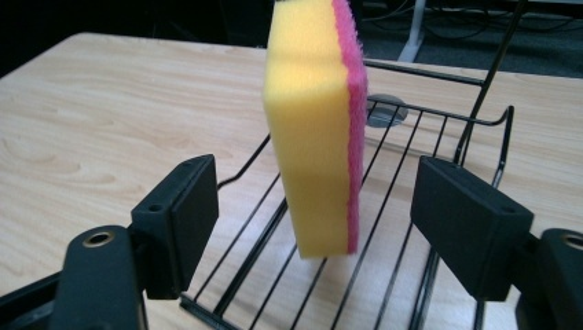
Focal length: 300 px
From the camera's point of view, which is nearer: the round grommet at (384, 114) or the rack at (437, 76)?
rack
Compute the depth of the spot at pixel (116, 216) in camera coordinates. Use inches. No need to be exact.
10
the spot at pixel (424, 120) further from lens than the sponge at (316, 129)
yes
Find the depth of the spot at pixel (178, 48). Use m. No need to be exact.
0.43
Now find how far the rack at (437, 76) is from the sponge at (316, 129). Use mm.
178
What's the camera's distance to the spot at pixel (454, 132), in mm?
251
